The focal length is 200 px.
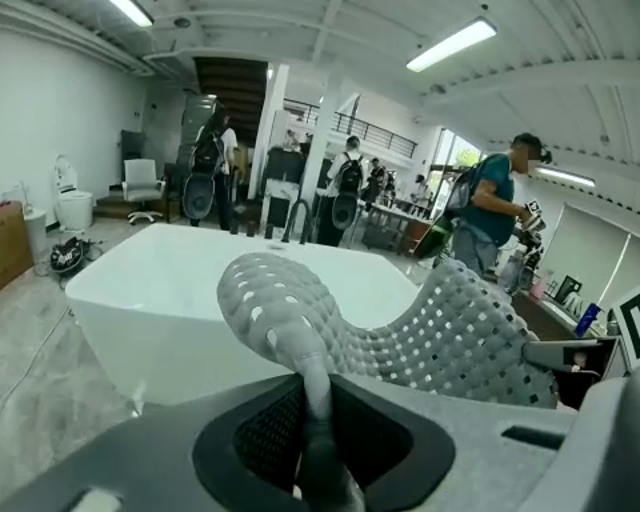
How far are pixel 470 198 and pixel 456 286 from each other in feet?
3.69

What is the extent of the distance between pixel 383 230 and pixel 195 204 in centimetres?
319.7

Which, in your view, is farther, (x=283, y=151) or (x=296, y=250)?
(x=283, y=151)

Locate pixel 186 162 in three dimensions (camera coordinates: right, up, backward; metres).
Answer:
(-2.172, 1.588, -2.836)

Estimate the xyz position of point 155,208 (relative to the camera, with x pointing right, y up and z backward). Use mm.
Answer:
(-2532, 792, -2602)

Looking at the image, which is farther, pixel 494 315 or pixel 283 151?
pixel 283 151

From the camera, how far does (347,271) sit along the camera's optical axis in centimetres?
101.9

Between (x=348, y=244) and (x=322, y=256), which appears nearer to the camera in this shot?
(x=322, y=256)

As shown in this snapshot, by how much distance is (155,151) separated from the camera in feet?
11.61

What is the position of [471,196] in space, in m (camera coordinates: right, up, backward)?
(0.928, 0.387, -1.063)

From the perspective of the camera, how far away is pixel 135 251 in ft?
2.25

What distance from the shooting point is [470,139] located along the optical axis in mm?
3345

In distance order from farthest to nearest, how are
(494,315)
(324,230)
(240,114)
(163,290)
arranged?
(240,114), (324,230), (163,290), (494,315)

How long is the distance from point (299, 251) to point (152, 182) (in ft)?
9.78

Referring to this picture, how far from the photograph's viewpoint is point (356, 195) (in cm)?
252.6

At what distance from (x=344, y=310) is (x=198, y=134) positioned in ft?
11.90

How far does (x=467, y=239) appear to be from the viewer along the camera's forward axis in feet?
3.60

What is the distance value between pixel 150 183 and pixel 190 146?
2.888ft

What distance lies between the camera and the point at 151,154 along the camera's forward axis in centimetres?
350.3

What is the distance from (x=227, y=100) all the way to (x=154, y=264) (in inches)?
169.77

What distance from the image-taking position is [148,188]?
7.993ft

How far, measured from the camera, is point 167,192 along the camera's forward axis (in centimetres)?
245.7

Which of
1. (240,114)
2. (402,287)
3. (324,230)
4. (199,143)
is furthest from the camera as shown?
(240,114)
